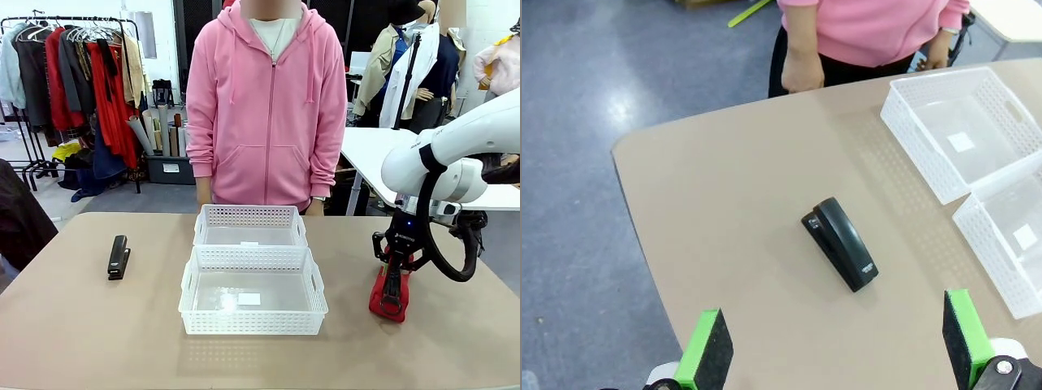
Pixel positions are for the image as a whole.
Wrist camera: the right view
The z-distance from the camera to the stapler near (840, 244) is 462 millimetres.
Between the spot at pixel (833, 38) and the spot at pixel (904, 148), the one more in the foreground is the spot at pixel (904, 148).
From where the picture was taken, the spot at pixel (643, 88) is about 1764 millimetres away.
